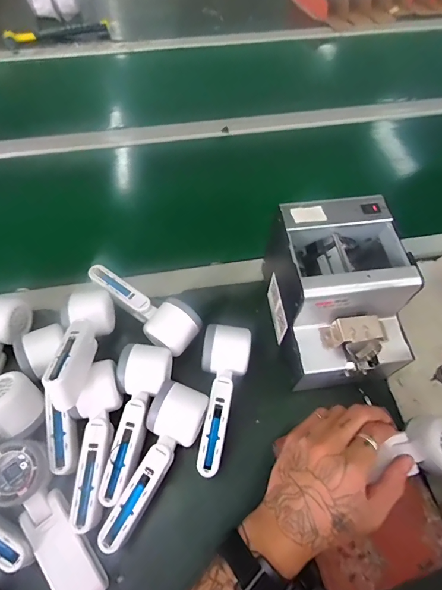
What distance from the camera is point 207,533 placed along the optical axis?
1.265 ft

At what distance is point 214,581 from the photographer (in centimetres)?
30.2

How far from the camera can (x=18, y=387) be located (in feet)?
1.26

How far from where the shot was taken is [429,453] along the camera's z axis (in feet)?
1.14

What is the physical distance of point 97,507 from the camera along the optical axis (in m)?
0.35

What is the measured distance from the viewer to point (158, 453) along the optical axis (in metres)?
0.37

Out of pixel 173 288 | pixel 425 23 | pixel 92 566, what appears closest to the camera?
pixel 92 566

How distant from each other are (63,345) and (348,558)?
345mm

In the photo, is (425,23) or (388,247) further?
(425,23)

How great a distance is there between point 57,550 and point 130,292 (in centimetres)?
27.7

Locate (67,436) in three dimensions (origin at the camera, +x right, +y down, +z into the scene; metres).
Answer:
(-0.164, 0.150, 0.382)

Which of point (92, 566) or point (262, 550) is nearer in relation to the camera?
point (262, 550)

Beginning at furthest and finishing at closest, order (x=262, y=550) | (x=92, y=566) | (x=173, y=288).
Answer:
(x=173, y=288) → (x=92, y=566) → (x=262, y=550)

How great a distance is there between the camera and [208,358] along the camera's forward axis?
42.3cm

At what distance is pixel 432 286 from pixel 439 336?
0.07 meters

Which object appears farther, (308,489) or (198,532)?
(198,532)

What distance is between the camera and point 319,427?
1.094 feet

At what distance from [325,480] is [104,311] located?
0.30m

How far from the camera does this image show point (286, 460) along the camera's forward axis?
0.34 m

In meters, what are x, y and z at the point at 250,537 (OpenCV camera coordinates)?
(0.026, 0.215, 0.317)

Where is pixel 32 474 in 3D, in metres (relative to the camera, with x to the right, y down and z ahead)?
(-0.185, 0.177, 0.353)

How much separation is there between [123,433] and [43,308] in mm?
211

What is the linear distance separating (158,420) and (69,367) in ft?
0.36
